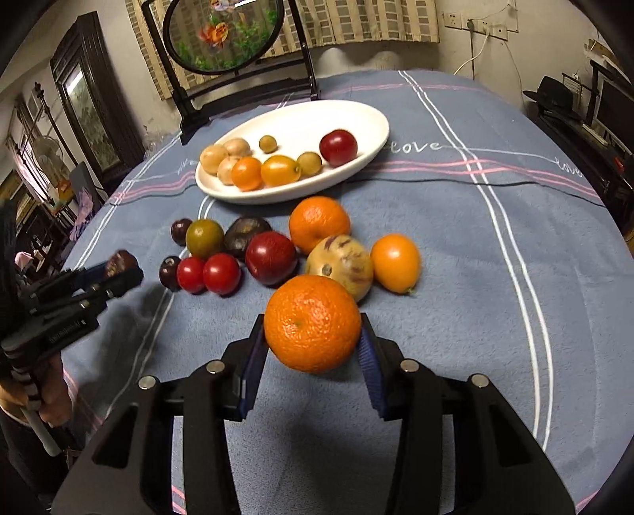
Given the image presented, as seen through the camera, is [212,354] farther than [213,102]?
No

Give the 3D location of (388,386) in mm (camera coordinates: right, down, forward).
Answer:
(24, 41, 69)

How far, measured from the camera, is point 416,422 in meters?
0.051

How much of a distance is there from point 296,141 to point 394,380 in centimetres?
32.8

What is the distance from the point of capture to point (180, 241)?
0.779 feet

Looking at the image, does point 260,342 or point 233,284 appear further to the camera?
point 233,284

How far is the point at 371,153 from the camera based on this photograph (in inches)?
8.38

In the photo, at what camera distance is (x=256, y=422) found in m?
0.123

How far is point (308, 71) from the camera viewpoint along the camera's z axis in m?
0.424

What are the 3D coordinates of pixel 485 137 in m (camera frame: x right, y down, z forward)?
(0.233, -0.166, 0.241)

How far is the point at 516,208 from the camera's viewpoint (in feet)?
0.556

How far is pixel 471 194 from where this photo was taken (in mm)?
193

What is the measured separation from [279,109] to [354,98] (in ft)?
0.512

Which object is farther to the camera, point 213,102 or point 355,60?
point 355,60

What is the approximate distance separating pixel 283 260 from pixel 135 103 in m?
1.777

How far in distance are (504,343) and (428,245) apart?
0.095 m

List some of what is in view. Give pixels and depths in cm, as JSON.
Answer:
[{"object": "orange mandarin", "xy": [312, 323], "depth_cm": 9.6}, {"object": "blue striped cloth", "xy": [495, 277], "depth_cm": 14.5}, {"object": "spotted yellow fruit", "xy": [341, 265], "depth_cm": 14.3}, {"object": "red plum", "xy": [272, 258], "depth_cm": 16.5}, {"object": "white oval plate", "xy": [356, 115], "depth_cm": 30.5}]

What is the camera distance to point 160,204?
0.320 metres
